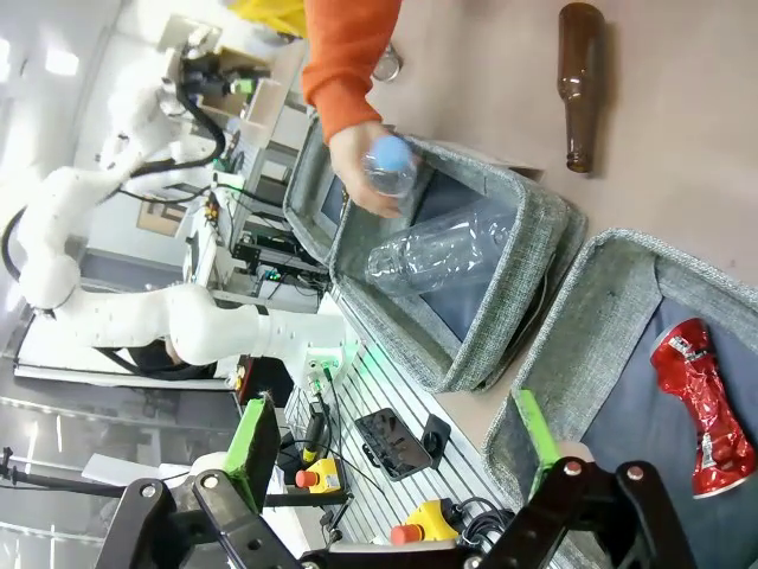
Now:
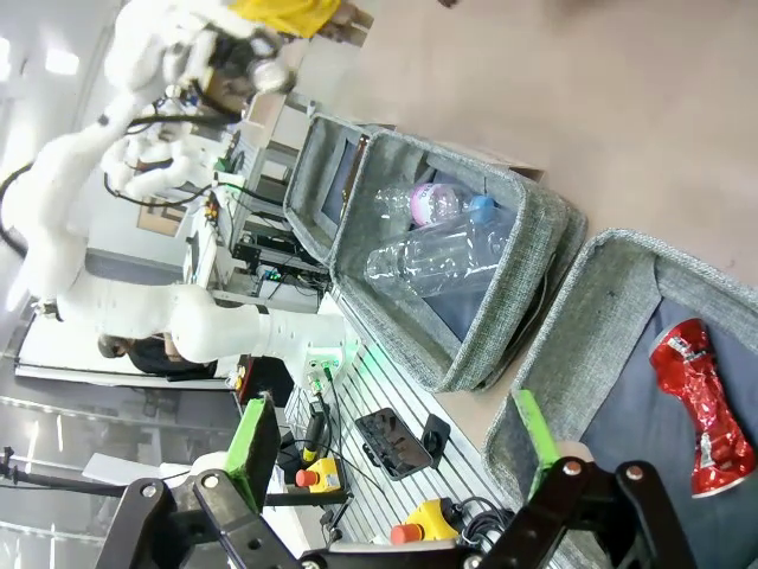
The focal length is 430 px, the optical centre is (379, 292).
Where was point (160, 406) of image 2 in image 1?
[159, 406]
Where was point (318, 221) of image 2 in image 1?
[317, 221]
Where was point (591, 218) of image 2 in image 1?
[591, 218]
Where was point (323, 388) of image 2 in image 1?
[323, 388]
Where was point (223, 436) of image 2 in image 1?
[222, 437]
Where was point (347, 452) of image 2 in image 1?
[347, 452]
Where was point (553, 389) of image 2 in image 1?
[554, 389]
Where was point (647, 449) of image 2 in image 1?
[647, 450]
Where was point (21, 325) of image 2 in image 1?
[21, 325]
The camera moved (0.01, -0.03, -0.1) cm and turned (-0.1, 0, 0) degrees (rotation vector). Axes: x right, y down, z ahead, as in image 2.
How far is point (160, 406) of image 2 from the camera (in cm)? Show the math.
Match in image 1: (159, 406)
Lens distortion: too large to triangulate
Depth by eye ≈ 326.2 cm
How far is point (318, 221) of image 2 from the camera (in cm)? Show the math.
Match in image 1: (317, 221)
Lens distortion: small
With the camera's turn undone = (317, 221) rotated by (0.1, 0, 0) degrees = (317, 220)
Shift in x = 317 - 318 = -1 px, too small to triangulate
Depth by eye ≈ 88.3 cm
